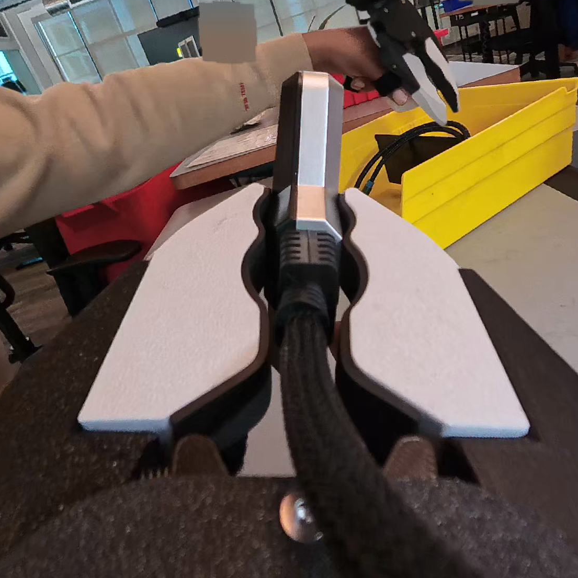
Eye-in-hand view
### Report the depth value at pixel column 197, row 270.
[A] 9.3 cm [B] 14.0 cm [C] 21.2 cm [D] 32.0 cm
[A]

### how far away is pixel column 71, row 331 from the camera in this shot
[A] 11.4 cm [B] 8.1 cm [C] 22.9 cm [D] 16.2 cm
[B]

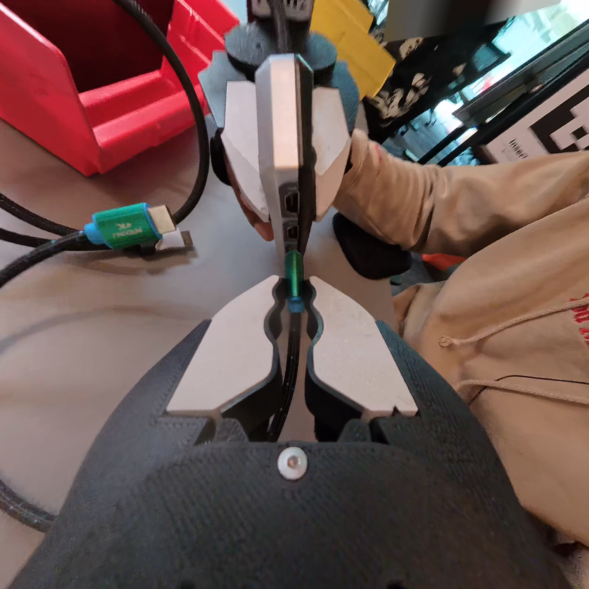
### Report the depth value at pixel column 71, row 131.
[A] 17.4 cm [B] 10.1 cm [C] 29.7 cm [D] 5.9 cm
[A]

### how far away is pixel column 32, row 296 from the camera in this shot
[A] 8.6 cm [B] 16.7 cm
[B]

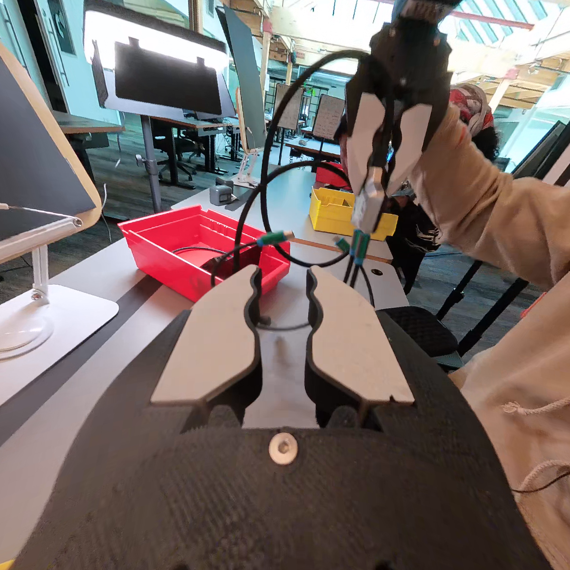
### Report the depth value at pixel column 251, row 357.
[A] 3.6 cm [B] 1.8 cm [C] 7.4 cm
[C]

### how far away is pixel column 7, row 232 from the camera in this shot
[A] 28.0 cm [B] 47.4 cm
[A]

